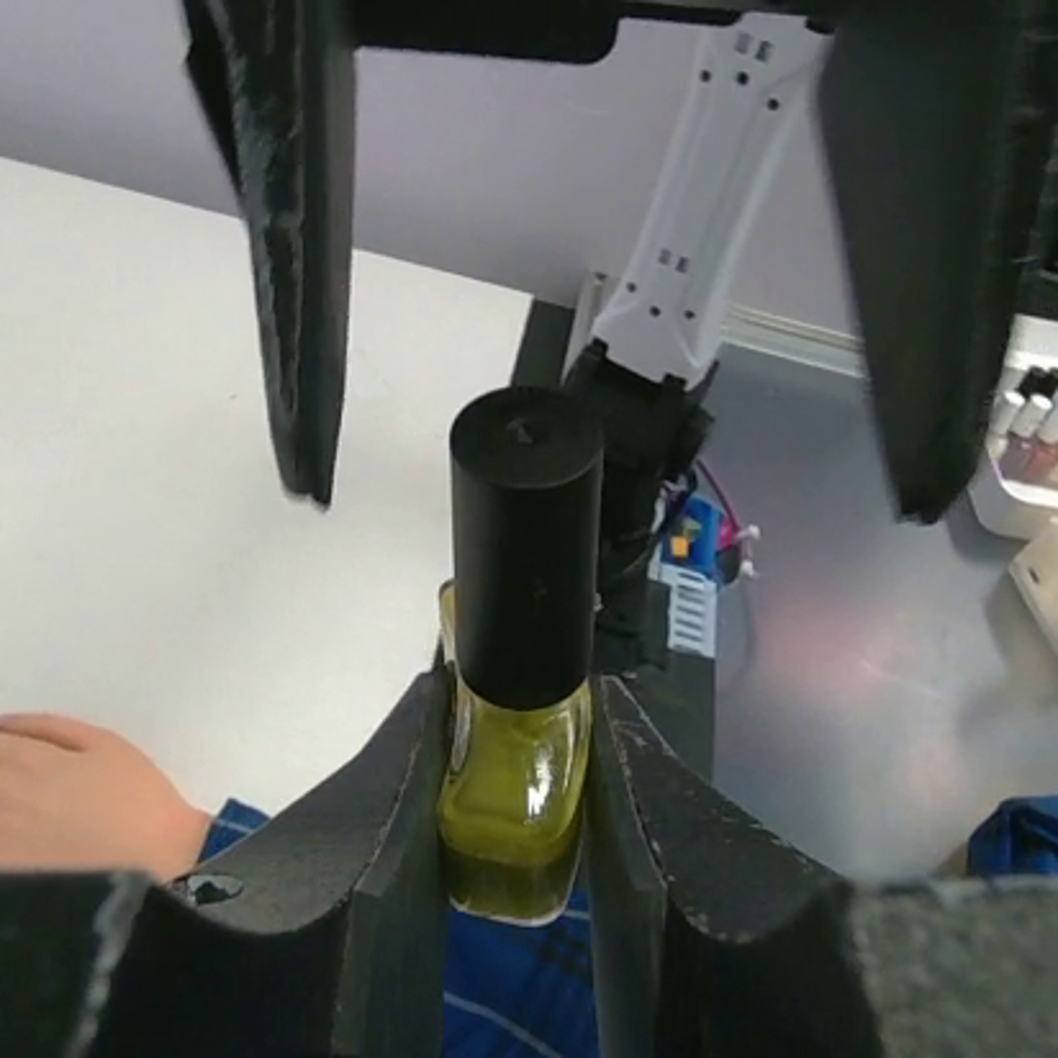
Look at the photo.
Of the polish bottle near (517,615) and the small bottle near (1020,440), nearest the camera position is the polish bottle.
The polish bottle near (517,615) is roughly 0.6 inches across.
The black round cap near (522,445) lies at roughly 3.8 inches from the camera.
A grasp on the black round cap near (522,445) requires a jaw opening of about 0.6 inches.
